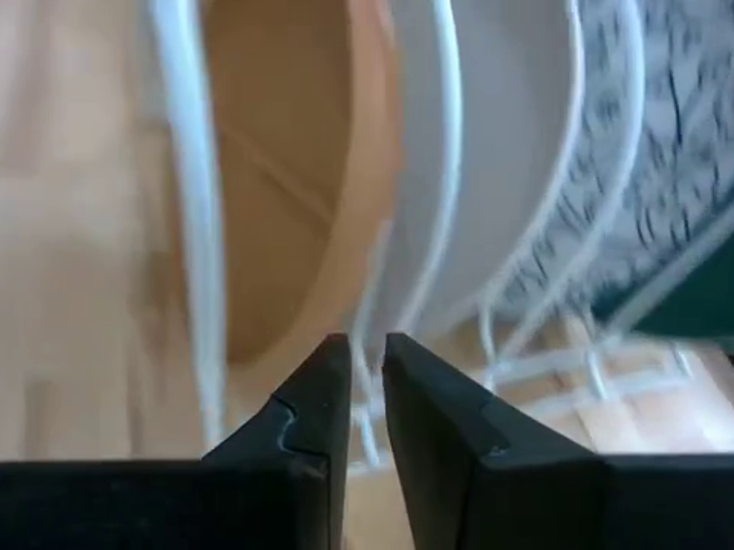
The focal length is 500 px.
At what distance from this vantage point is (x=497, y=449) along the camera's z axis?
0.062 metres

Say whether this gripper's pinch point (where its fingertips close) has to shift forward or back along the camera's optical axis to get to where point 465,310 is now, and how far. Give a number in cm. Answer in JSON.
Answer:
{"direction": "forward", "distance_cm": 8.3}

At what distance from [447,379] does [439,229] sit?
3.49 inches

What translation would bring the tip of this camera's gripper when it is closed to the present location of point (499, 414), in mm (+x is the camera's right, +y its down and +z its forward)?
(15, 2, -39)

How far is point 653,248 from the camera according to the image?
0.723 ft

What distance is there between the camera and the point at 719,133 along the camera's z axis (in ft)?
0.658

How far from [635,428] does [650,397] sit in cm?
2.5

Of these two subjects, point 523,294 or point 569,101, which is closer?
point 569,101

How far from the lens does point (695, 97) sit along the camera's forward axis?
202 mm

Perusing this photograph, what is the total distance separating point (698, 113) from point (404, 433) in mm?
191

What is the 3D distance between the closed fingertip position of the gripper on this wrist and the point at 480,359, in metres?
0.189

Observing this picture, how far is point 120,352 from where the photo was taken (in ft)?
0.772

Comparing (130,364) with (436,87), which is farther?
(130,364)

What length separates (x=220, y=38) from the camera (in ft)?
0.736

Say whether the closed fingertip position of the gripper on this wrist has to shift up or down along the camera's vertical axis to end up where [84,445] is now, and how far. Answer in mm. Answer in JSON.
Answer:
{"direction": "down", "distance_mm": 57}

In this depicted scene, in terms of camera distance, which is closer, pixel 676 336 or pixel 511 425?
pixel 511 425

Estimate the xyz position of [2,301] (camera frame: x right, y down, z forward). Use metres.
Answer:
(-0.180, 0.013, 0.233)

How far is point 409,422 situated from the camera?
0.086m

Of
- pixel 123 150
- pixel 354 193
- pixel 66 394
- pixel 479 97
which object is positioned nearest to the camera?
pixel 354 193

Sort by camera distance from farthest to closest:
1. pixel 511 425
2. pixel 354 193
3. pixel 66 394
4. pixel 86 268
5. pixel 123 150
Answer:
1. pixel 123 150
2. pixel 86 268
3. pixel 66 394
4. pixel 354 193
5. pixel 511 425

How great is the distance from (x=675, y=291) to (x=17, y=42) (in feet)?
1.424

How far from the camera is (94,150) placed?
0.298 meters

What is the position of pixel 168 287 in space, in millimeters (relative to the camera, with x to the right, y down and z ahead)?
(-106, 7, 261)

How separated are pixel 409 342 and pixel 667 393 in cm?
27.4

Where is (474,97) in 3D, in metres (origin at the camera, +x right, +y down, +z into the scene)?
(0.040, -0.067, 0.190)

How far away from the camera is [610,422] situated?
28.7 centimetres
